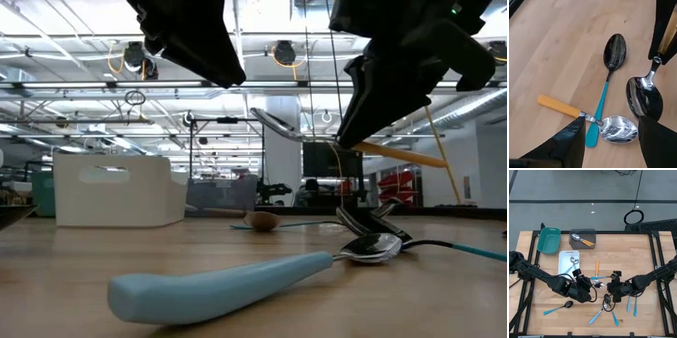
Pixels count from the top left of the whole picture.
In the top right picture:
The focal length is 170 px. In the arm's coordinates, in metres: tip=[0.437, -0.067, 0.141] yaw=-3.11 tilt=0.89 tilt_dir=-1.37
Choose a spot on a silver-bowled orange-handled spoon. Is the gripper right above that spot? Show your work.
Silver-bowled orange-handled spoon: at (616, 130)
Where the gripper would land: (623, 161)
Offset right in the image ≈ -0.005 m
Offset up in the image ≈ 0.038 m
Image right, in the arm's axes = (cos(yaw), sin(yaw)) = (cos(-3.11), sin(-3.11)) = (-1.000, -0.032)
Image up, in the arm's axes = (-sin(yaw), cos(yaw)) = (0.032, -1.000)
Move = offset right · image right + offset up · image up = -0.005 · (-1.000, -0.032) + 0.038 · (0.032, -1.000) = (0.006, -0.038) m
Goal = tip + move = (0.437, -0.067) + (0.006, -0.038) = (0.443, -0.105) m
Distance to move = √(0.006² + (-0.038)²) = 0.038 m
Lined up (within 0.02 m)? 0.038 ≥ 0.02, so no
